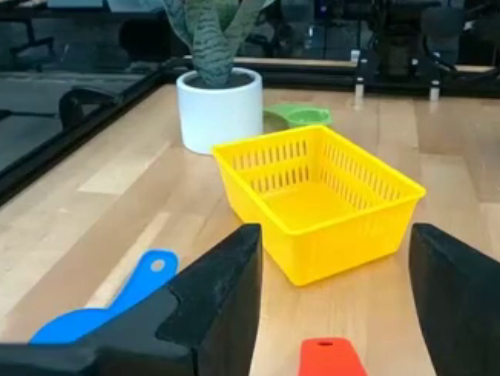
distance from fingertips to the basket at (330,201) = 34.2 centimeters
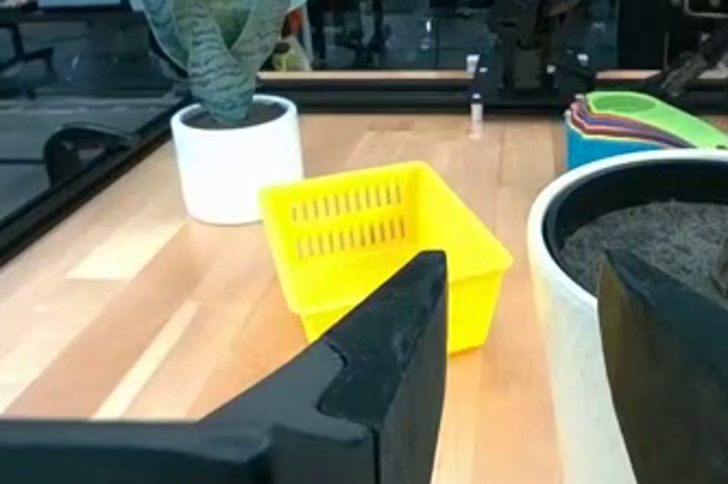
distance from fingertips to the yellow basket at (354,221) = 37.4 centimeters
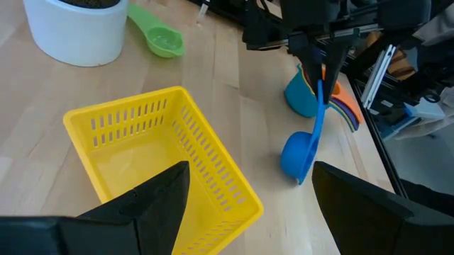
distance from fingertips to the yellow basket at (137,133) = 17.7 centimeters
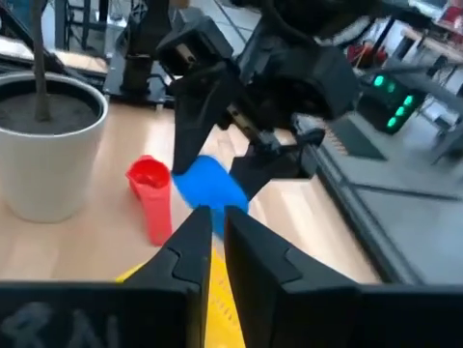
distance from fingertips to the red cup = 35.7 centimeters
